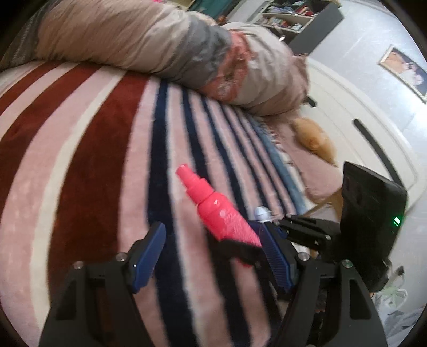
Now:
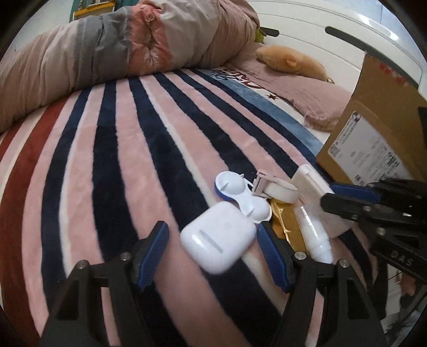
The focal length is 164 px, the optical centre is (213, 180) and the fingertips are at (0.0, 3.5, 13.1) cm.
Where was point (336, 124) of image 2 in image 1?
[323, 200]
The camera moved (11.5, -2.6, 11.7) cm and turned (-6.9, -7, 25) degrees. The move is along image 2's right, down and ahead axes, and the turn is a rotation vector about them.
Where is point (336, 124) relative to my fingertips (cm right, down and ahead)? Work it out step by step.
In image 1: (323, 200)
Lens distortion: too large to triangulate
Depth ≈ 15.6 cm
Right of the camera ≈ 15.9 cm
Down from the camera ≈ -7.2 cm
Offset = (right, down, depth) − fingertips = (15.9, -7.2, 15.6) − (0.0, 3.5, 13.1) = (15.9, -10.7, 2.5) cm
Is that point where the fingertips would close? no
